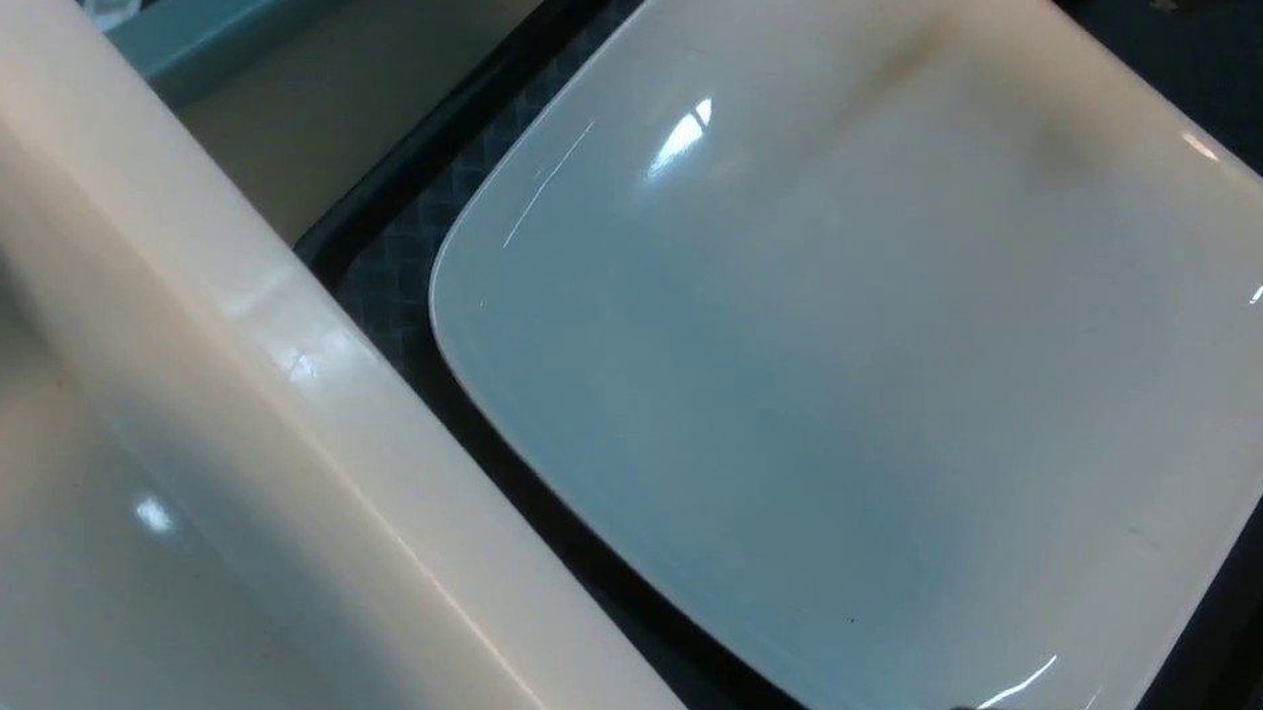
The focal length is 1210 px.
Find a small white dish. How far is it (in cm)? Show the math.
Position in the image: (887, 314)
Edge pixels: (582, 69), (1204, 589)
Apparent span = √((1204 - 582)² + (589 - 69)²) = 811 px
Real span ≈ 25.2 cm
Depth = focal length × real span / apparent span = 1210 × 25.2 / 811 = 37.6 cm
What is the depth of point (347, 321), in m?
0.199
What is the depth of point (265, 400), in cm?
19.4
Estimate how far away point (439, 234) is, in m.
0.354
